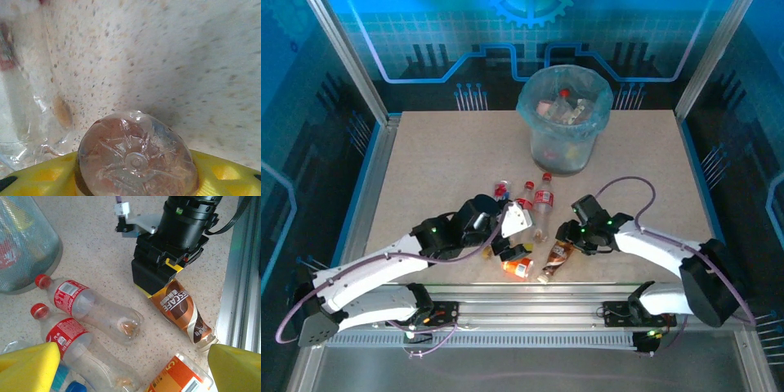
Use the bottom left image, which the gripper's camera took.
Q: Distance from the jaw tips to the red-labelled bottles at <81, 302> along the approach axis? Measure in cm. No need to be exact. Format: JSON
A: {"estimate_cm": 17}
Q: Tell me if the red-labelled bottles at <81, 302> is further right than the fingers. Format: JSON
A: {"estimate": false}
